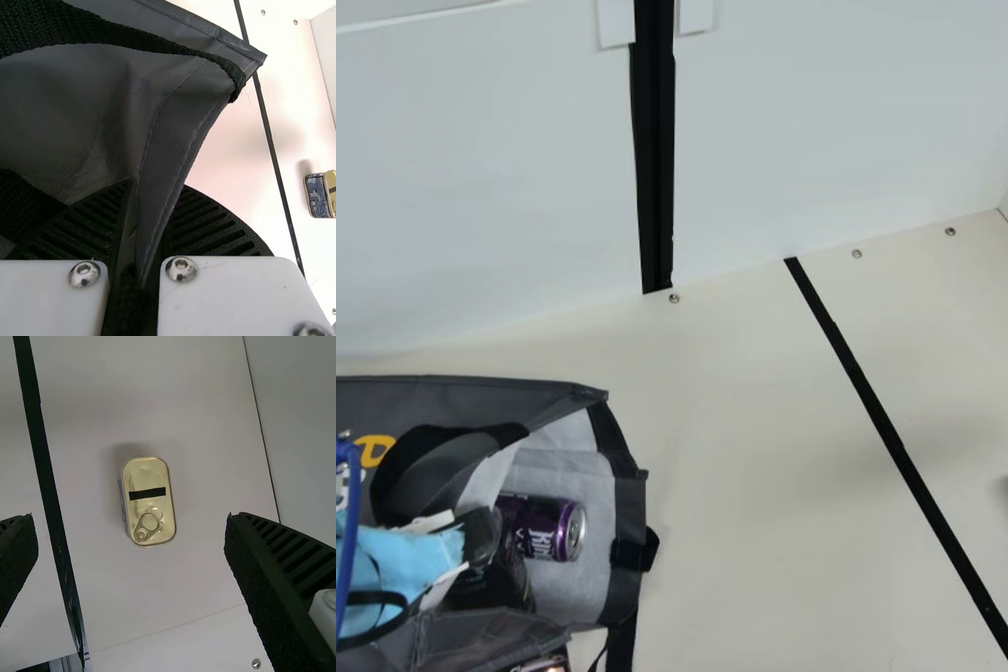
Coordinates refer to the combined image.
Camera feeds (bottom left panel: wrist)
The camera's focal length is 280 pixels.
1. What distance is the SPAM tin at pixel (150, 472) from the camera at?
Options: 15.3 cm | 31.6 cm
31.6 cm
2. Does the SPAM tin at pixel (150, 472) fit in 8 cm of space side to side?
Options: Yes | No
Yes
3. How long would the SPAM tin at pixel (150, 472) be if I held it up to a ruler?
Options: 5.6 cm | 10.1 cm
10.1 cm
